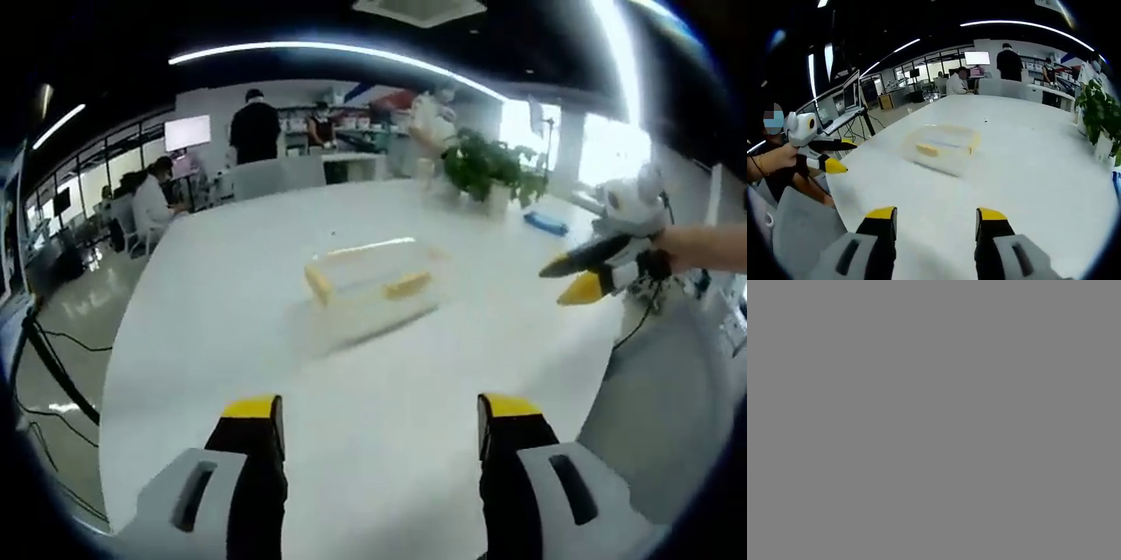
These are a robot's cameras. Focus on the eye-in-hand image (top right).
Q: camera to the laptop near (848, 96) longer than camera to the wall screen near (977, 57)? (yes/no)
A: no
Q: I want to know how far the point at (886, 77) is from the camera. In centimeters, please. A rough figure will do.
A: ~500 cm
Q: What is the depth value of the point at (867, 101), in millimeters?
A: ~4844 mm
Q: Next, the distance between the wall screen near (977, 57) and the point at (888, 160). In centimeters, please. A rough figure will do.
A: ~281 cm
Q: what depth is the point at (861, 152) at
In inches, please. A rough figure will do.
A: ~18 in
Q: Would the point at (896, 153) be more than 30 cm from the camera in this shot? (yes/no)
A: yes
